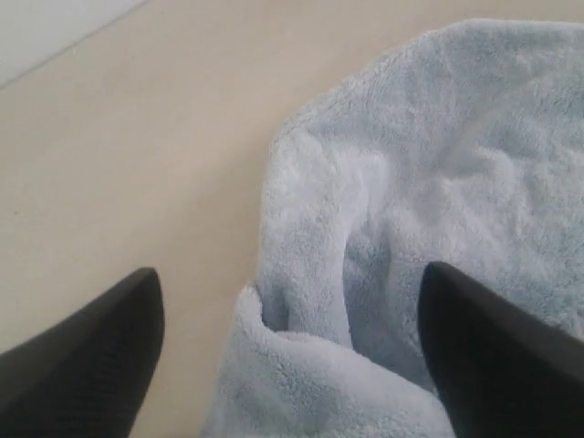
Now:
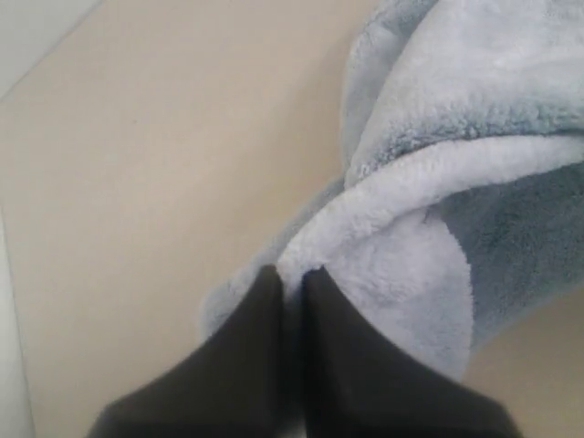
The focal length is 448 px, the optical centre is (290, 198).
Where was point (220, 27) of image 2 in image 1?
[127, 125]
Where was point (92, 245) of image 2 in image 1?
out of view
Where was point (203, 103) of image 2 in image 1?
[99, 197]
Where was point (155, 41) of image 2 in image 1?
[56, 130]
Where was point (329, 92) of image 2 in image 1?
[230, 200]
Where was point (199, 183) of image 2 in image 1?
[83, 282]
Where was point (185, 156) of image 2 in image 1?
[71, 251]
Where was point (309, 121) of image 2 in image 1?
[208, 226]
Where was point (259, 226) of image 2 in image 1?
hidden
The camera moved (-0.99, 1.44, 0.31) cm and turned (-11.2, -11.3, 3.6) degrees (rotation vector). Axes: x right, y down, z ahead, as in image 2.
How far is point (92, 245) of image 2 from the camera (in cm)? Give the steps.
In image 1: out of view, so can't triangulate
Depth by eye ≈ 48.1 cm
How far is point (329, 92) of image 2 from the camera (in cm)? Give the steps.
In image 1: (230, 200)
Lens distortion: small
With the camera's turn undone = (230, 200) rotated by (11.2, 11.3, -3.6) degrees = (316, 112)
Shift in y = 112 - 92 = 20 px
Pixels from centre = 112 - 198 = -86 px
Depth = (focal length * move down - pixels from centre * move ahead) / shift = (448 * 1.44 - (-86) * 0.31) / 20 = (645.12 - (-26.66)) / 20 = 671.78 / 20 = 33.6 cm
